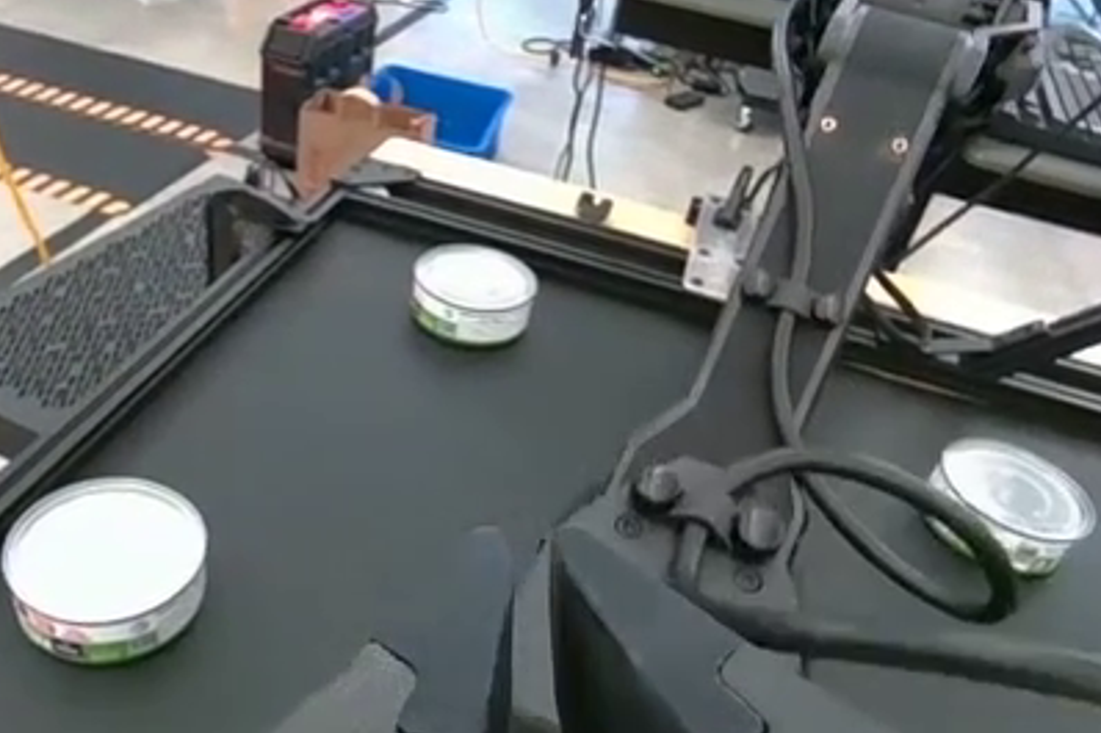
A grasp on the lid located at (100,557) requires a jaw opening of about 9cm.
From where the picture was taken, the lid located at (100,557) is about 40cm away.
